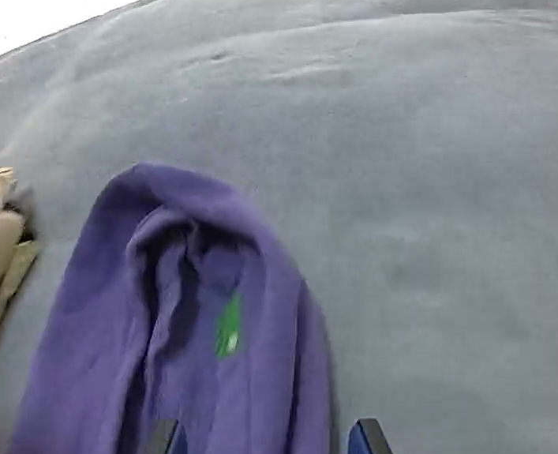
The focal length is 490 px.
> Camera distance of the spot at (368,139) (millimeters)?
420 millimeters
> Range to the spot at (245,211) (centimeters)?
30.6 centimeters
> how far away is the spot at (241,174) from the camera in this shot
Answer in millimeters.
428 millimeters
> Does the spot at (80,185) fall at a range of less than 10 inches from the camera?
no
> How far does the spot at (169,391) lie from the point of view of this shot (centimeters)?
27.0 centimeters
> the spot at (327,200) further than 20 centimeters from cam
yes
